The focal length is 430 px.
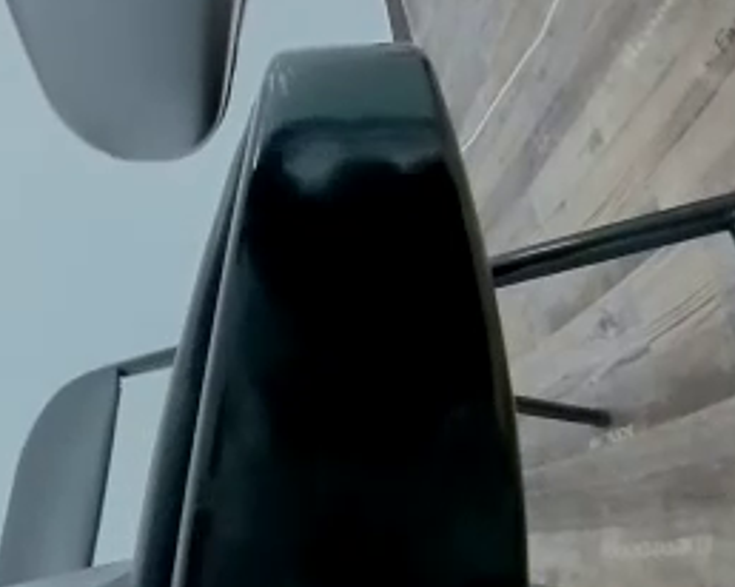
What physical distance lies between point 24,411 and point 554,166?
1.229 metres

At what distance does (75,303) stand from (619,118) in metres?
1.143

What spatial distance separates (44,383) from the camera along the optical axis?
2.387 ft

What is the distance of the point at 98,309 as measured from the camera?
2.782 ft

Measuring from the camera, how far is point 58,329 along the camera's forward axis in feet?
2.615

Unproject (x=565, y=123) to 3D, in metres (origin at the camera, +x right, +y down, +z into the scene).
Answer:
(0.417, -0.354, 0.880)

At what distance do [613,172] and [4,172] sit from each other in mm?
1497

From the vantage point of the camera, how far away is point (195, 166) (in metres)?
1.143

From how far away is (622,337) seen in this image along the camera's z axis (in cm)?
64.7

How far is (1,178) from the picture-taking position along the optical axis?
3.175ft

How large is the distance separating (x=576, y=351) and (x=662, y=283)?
203 mm

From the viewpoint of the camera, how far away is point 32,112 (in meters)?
1.133

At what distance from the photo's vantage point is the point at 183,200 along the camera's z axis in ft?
3.509

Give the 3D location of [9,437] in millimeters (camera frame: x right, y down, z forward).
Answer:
(-717, 281, 648)

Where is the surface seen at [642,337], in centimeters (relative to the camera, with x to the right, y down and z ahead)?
(40.8, 5.5, 60.8)

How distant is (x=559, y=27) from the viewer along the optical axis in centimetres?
89.6
